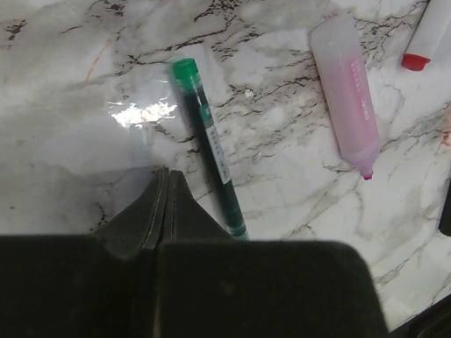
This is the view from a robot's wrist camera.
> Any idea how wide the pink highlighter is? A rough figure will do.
roughly 21 millimetres
